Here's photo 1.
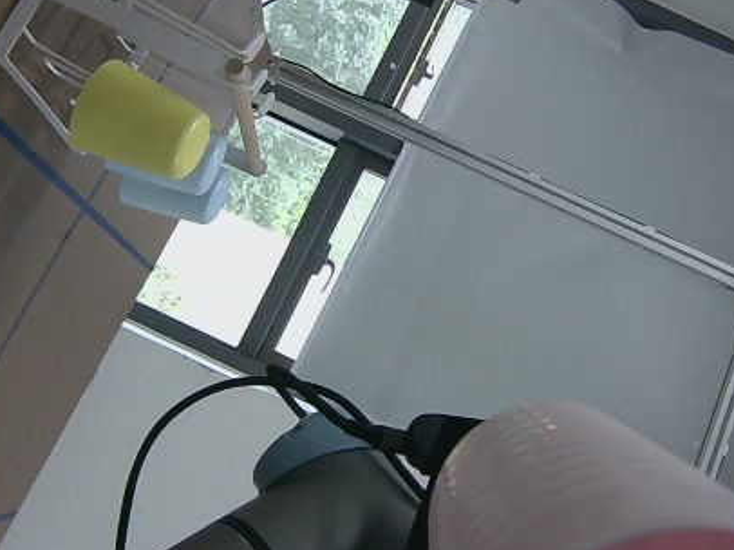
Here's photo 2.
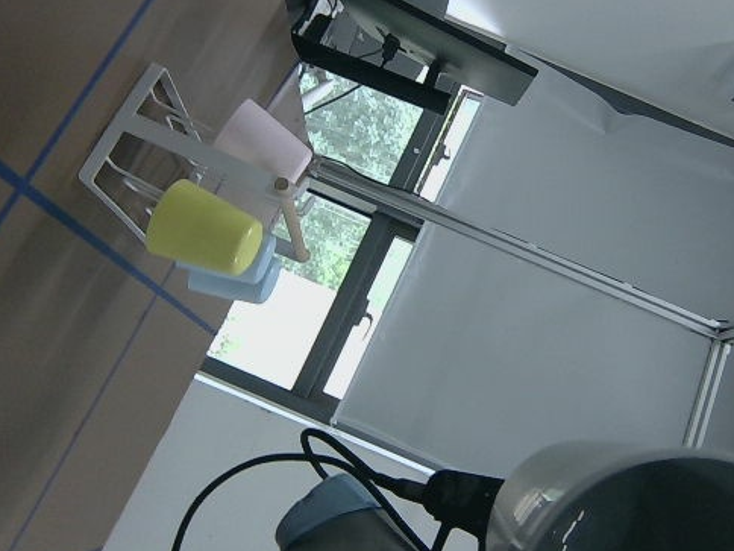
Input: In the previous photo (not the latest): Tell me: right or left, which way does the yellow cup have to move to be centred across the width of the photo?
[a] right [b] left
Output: [a] right
